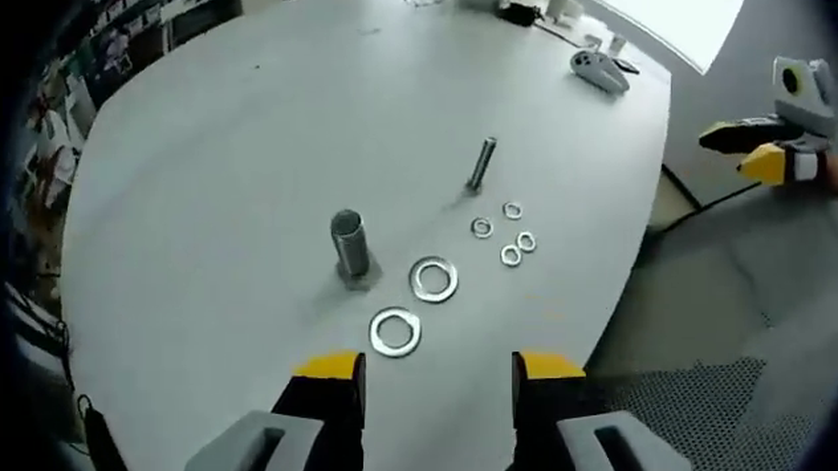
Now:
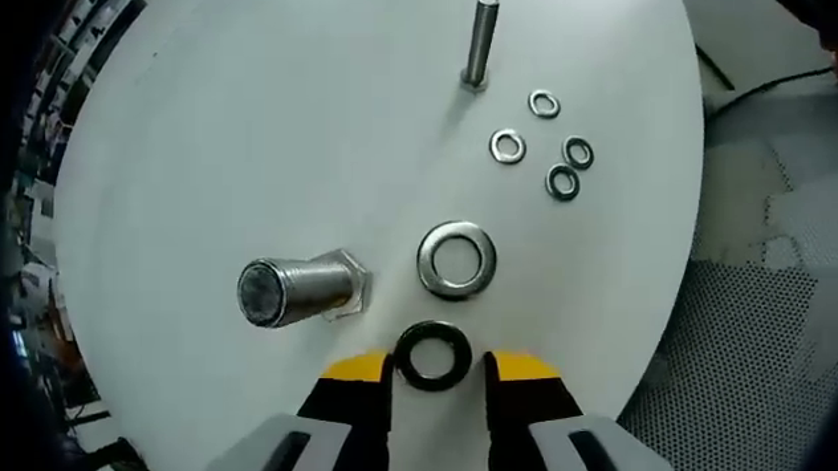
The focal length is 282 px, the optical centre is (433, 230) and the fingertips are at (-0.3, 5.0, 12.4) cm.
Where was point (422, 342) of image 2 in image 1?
[393, 320]
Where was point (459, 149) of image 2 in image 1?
[452, 221]
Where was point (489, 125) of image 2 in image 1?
[474, 214]
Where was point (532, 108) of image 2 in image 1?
[505, 211]
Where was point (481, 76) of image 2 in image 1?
[478, 185]
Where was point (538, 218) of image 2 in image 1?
[490, 272]
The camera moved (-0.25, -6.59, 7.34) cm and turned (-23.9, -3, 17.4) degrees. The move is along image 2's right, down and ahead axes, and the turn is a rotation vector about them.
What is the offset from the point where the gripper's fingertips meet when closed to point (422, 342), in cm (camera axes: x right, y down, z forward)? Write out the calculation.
Same point in image 1: (393, 320)
Lens distortion: small
Without the rotation = (393, 320) rotated by (23.9, 3, -17.4) degrees = (419, 206)
Parallax in y = 206 - 342 = -136 px
Pixels from centre = 206 - 230 = -24 px
Depth = (focal length * move down - pixels from centre * move ahead) / parallax = (282 * (-6.59) - (-24) * 7.34) / (-136) = (-1858.38 - (-176.16)) / (-136) = -1682.22 / (-136) = 12.4 cm
Right of the camera ~ -0.5 cm
Down from the camera ~ 5.2 cm
From the fingertips = (right, down, depth) - fingertips = (-0.5, 5.2, 12.4) - (-0.3, 5.0, 12.4) = (-0.2, 0.2, 0.0) cm
Would closing now pinch that exact spot? yes
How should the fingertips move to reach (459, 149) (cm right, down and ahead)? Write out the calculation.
Same point in image 1: (452, 221)
Lens distortion: small
Without the rotation = (452, 221) rotated by (23.9, 3, -17.4) degrees = (446, 87)
Parallax in y = 87 - 149 = -62 px
Pixels from centre = 87 - 230 = -143 px
Depth = (focal length * move down - pixels from centre * move ahead) / parallax = (282 * (-6.59) - (-143) * 7.34) / (-62) = (-1858.38 - (-1049.62)) / (-62) = -808.76 / (-62) = 13.0 cm
Right of the camera = (x - centre x) * depth / focal length = (459 - 433) * 13.0 / 282 = 1.2 cm
Down from the camera = (y - centre y) * depth / focal length = (149 - 230) * 13.0 / 282 = -3.7 cm
From the fingertips = (right, down, depth) - fingertips = (1.2, -3.7, 13.0) - (-0.3, 5.0, 12.4) = (1.5, -8.7, 0.6) cm
Would closing now pinch that exact spot? no
